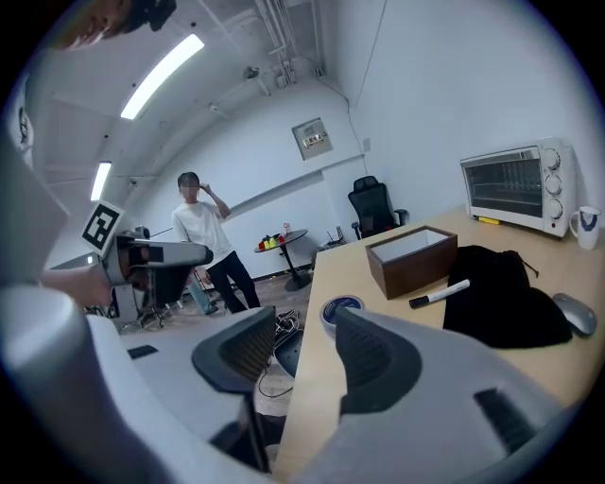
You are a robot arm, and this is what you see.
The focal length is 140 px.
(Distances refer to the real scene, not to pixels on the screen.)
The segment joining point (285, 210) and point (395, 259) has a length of 206.1 centimeters.
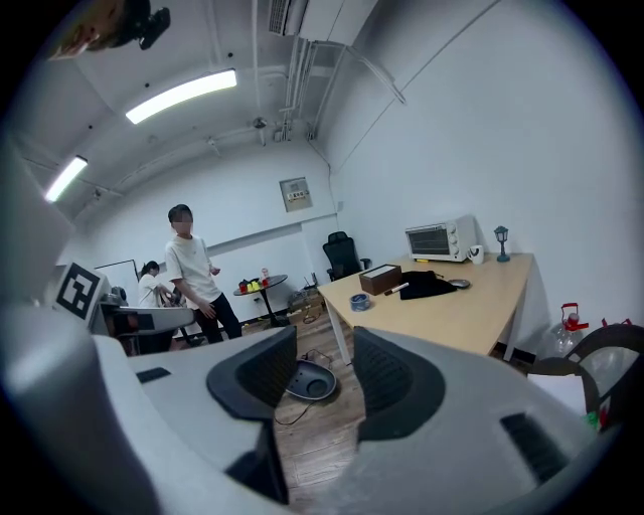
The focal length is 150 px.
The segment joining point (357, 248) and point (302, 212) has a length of 107.6 centimeters.
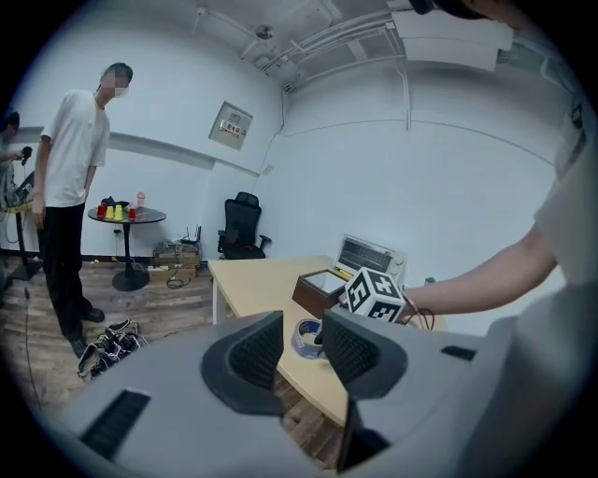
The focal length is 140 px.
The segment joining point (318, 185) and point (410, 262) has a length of 107.6 centimeters.
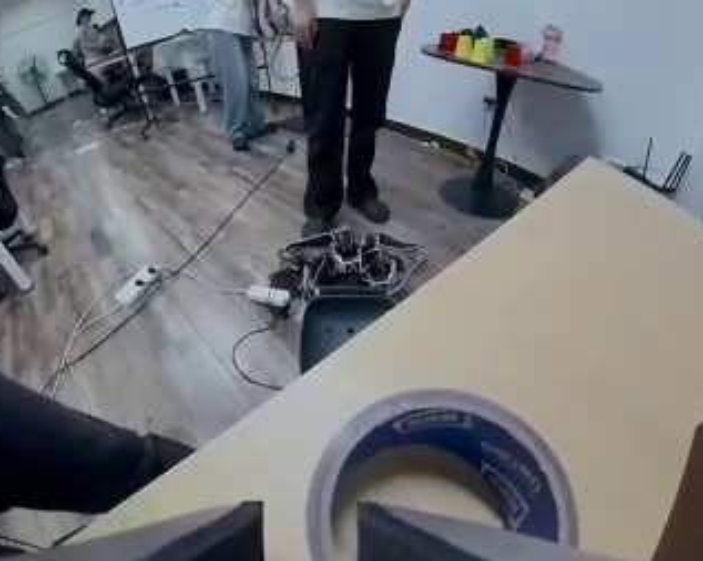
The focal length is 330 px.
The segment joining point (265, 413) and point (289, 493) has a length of 4.3 centimeters.
